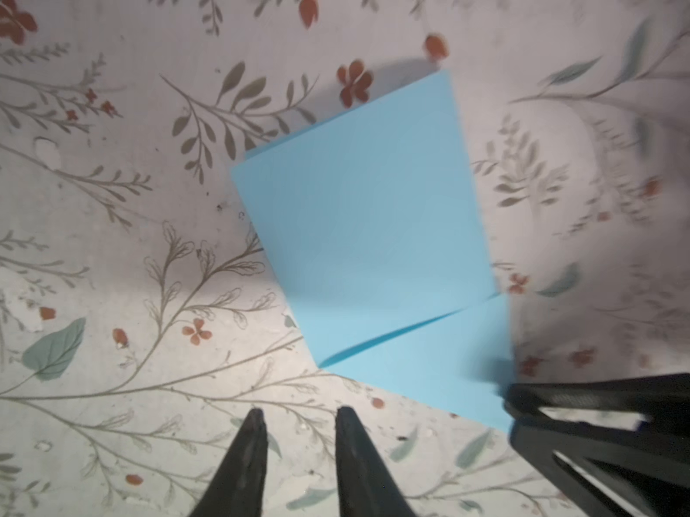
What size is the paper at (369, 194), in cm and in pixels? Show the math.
True size ≈ 11.2 cm
Edges: (336, 117), (429, 334)
Size in pixels = √((429 - 336)² + (334 - 117)²) = 236 px
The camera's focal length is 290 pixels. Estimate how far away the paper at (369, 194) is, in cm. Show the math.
Distance = focal length × true size / size in pixels = 290 × 11.2 / 236 = 13.8 cm
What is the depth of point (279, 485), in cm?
15.8
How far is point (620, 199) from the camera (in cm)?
15.7
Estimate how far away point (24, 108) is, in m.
0.109
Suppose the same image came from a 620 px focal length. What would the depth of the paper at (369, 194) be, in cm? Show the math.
Distance = focal length × true size / size in pixels = 620 × 11.2 / 236 = 29.4 cm
